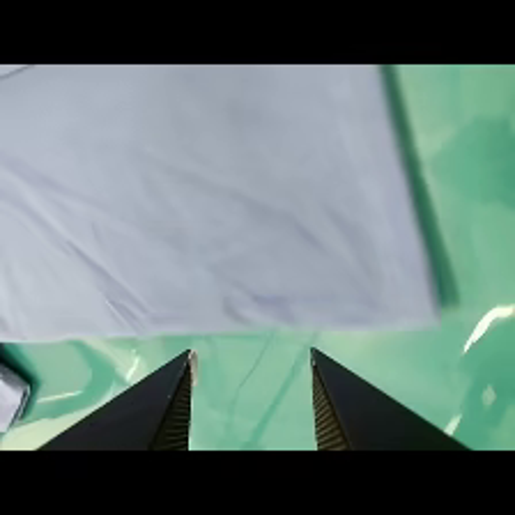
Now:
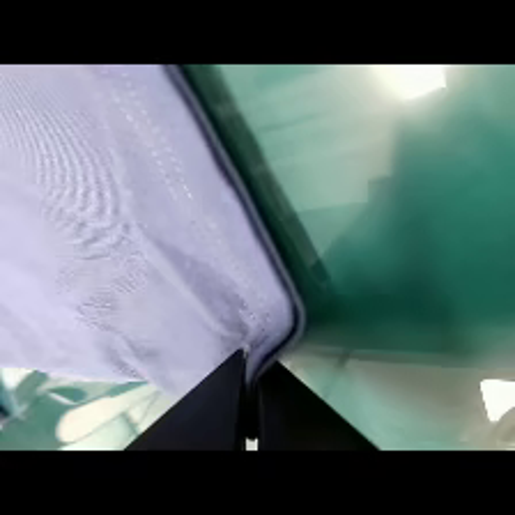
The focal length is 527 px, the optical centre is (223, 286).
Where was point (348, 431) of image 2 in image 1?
on the gripper
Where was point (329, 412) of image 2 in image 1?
on the gripper
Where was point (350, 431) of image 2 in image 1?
on the gripper
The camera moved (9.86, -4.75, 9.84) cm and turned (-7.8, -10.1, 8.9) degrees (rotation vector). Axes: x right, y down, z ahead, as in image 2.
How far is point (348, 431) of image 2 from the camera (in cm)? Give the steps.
Same point in image 1: it moves with the camera, so can't triangulate
Depth by eye ≈ 11.3 cm
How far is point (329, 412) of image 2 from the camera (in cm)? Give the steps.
Same point in image 1: it moves with the camera, so can't triangulate
Depth by eye ≈ 12.2 cm
